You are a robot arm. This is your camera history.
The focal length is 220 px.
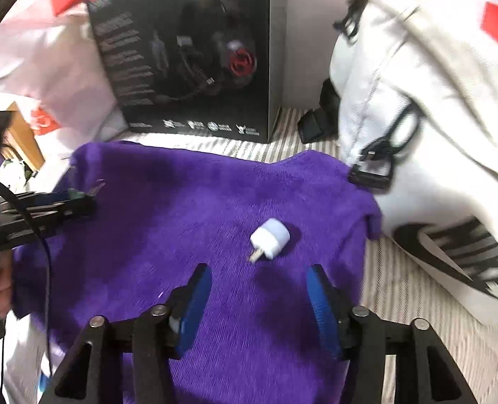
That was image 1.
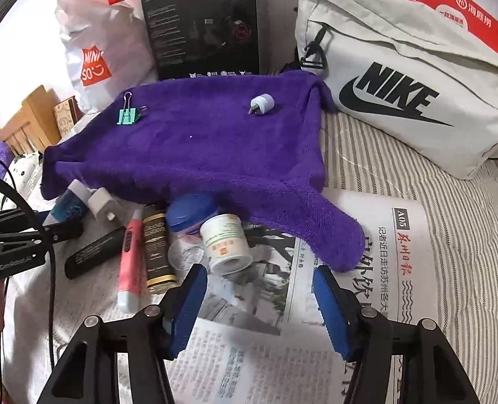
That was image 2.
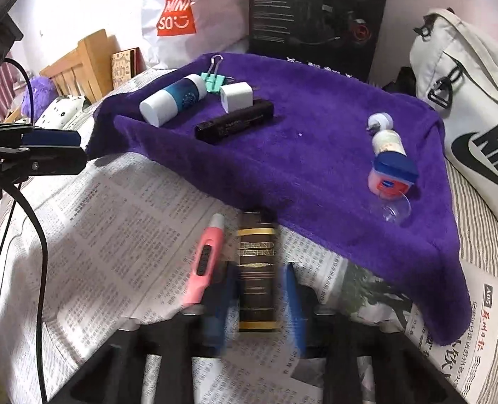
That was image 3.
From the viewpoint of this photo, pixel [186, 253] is thirteen centimetres away.
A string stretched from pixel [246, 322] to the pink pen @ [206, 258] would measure four centimetres.
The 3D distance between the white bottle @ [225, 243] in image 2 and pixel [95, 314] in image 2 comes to thirteen centimetres.
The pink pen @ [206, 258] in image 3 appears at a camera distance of twelve centimetres.
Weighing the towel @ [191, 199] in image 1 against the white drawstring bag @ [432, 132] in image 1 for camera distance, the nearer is the white drawstring bag.
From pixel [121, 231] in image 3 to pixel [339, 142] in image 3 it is twenty centimetres.
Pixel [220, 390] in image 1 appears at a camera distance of eleven centimetres.
